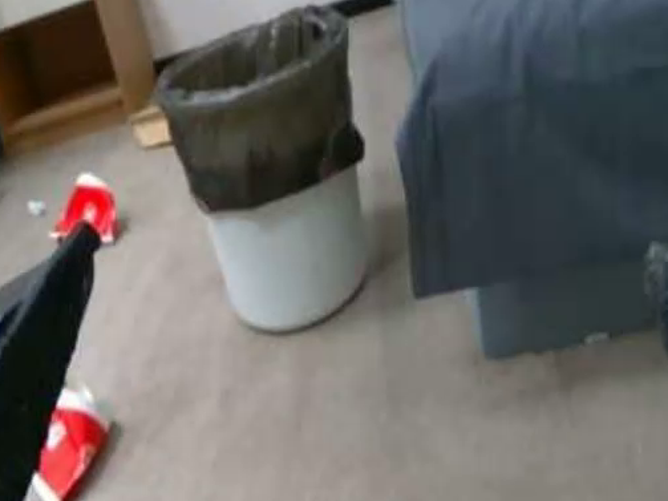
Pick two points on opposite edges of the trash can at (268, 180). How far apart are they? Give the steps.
Real span ≈ 21.1 cm
Edge pixels: (199, 206), (363, 145)
Span in the image = √((363 - 199)² + (206 - 145)²) = 175 px
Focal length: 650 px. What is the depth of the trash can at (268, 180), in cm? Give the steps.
Distance from the camera = focal length · real span / span in the image = 650 · 21.1 / 175 = 78.4 cm
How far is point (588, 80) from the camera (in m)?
0.549
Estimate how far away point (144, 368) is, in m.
0.887
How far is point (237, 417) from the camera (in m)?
0.765
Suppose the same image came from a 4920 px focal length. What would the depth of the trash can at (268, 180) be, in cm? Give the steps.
Distance from the camera = focal length · real span / span in the image = 4920 · 21.1 / 175 = 593.2 cm
